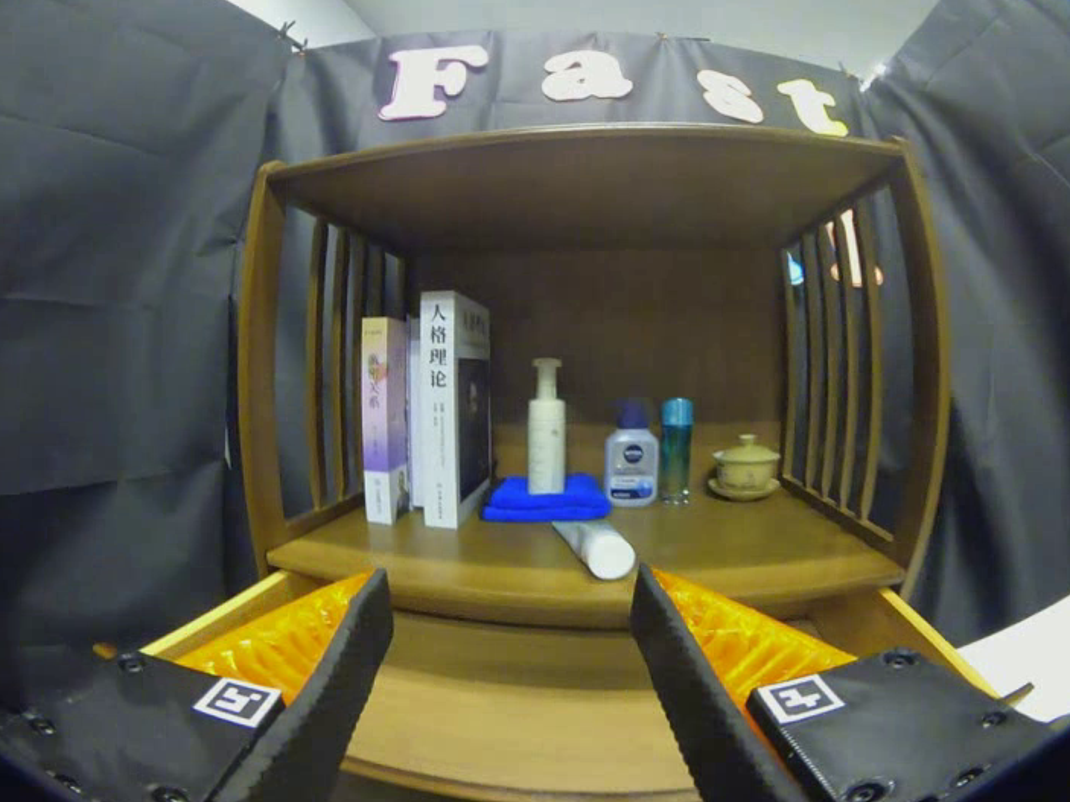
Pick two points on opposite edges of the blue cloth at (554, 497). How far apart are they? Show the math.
Actual span ≈ 12.4 cm
Edges: (488, 500), (605, 495)
Span in pixels = sqrt((605 - 488)^2 + (500 - 495)^2) = 117 px
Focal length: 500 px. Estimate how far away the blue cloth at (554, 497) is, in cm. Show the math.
Depth = focal length * actual span / span in pixels = 500 * 12.4 / 117 = 53.0 cm
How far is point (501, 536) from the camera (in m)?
0.459
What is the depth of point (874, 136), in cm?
107.2
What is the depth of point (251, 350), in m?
0.370
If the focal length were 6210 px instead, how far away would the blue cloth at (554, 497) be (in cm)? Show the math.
Depth = focal length * actual span / span in pixels = 6210 * 12.4 / 117 = 658.2 cm
